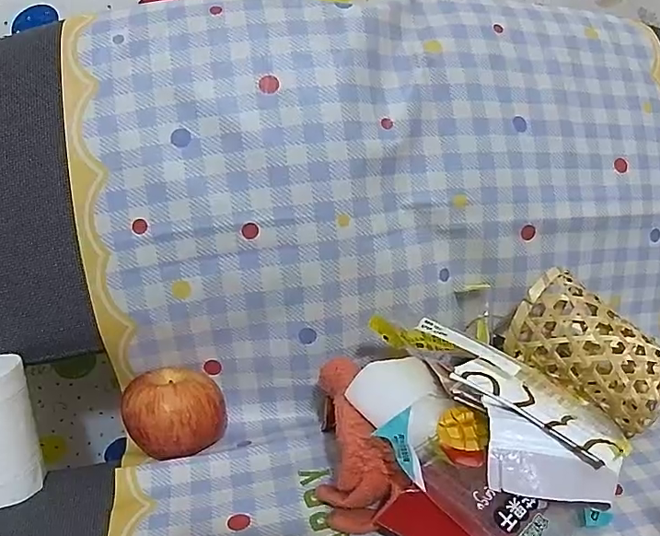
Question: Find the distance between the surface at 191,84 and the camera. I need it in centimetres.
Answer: 41.6 cm

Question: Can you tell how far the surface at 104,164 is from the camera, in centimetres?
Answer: 40.5 cm

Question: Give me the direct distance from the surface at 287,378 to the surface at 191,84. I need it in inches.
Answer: 10.1 in

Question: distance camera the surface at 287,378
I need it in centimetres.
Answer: 47.5 cm

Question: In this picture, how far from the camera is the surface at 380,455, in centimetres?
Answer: 32.8 cm

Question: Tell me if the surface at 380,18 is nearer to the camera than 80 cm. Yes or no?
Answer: yes

